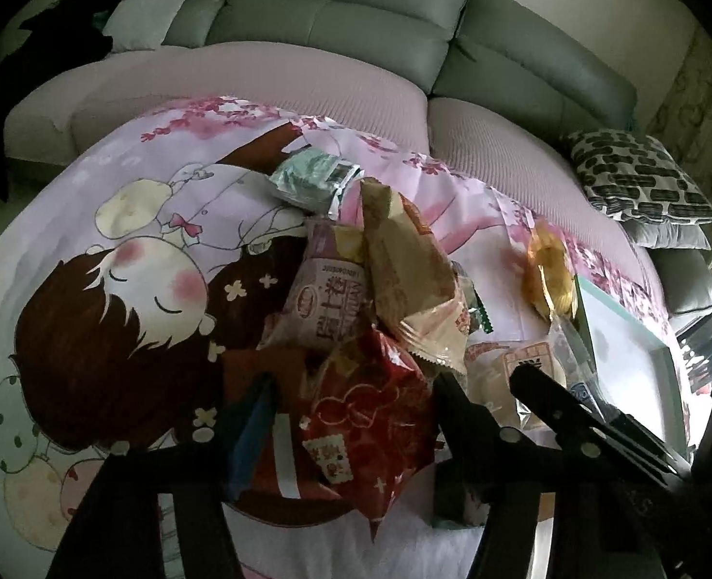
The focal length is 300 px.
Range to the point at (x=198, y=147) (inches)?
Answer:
9.0 in
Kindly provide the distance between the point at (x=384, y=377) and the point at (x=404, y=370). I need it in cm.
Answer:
0.7 cm
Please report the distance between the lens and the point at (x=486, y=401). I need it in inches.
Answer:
5.8 in
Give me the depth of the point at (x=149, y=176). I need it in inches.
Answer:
7.5 in
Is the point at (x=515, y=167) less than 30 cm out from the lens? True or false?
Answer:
false
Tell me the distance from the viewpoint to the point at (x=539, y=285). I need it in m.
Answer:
0.214 m
